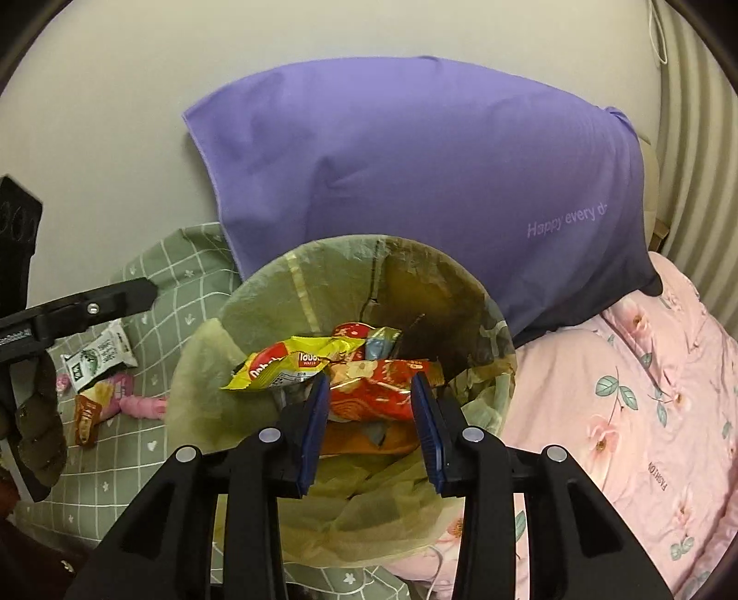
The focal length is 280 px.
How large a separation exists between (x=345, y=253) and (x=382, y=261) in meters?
0.03

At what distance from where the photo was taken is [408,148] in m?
0.29

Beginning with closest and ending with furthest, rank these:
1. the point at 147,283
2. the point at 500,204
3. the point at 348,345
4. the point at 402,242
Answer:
the point at 147,283 < the point at 402,242 < the point at 348,345 < the point at 500,204

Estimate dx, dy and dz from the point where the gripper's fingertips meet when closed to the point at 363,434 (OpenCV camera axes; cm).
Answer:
(-0.5, 4.4, 4.3)

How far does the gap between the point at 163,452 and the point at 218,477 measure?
277 mm

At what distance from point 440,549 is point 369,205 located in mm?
394

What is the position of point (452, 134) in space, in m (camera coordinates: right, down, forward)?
(0.102, -0.217, 0.294)

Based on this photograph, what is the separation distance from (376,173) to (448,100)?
0.15 metres

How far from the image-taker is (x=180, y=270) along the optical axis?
0.36m

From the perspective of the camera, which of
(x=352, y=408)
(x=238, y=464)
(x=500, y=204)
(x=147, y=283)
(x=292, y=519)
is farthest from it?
(x=500, y=204)

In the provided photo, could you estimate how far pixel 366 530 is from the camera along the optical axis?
0.09 m

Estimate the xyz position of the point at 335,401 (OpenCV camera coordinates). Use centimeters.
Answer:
(-2.0, 5.5, 16.4)

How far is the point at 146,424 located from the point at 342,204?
0.36 m

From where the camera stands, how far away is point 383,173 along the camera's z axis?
290 mm

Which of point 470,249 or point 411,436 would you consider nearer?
point 411,436

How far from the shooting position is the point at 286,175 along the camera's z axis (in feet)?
0.90

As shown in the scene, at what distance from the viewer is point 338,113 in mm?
259

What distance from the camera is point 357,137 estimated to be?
0.877ft

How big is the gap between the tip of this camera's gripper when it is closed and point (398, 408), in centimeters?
4.3

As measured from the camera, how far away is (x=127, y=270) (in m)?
0.33

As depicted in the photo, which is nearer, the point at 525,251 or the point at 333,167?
the point at 333,167

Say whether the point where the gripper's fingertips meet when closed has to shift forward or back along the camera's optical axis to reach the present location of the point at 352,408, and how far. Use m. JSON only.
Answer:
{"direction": "forward", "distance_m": 0.036}

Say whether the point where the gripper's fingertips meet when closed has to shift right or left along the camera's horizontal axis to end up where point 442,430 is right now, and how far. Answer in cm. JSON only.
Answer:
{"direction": "right", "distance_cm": 2.1}

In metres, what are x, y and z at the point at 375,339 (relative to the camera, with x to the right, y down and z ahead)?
(0.005, 0.026, 0.251)

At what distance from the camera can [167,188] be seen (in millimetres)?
315

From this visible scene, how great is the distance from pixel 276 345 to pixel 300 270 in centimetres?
6.7

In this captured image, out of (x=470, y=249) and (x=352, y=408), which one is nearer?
(x=352, y=408)
